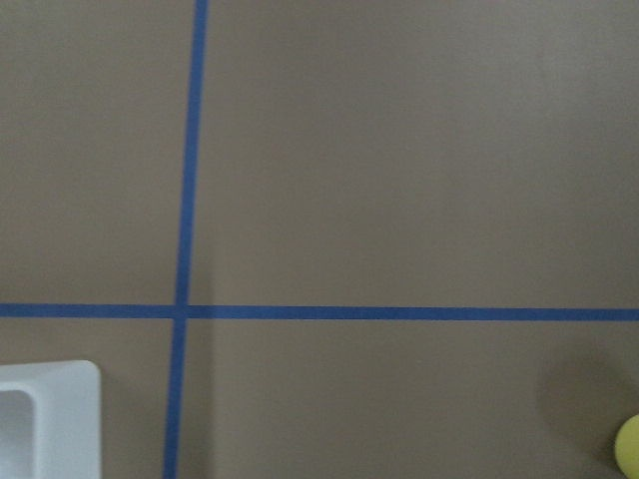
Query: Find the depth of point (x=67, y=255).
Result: about 284 millimeters
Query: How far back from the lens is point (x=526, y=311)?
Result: about 303 millimeters
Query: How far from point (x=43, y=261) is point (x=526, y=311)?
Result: about 307 millimeters
